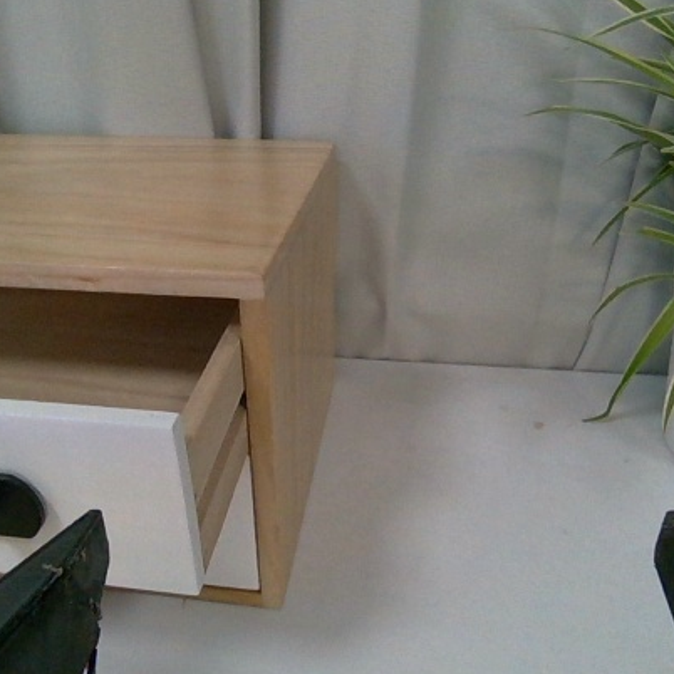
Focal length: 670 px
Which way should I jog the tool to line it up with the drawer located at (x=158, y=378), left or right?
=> left
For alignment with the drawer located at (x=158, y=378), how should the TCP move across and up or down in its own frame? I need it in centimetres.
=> left by 9.3 and down by 11.3
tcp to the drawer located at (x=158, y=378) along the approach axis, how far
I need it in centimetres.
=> 23.8
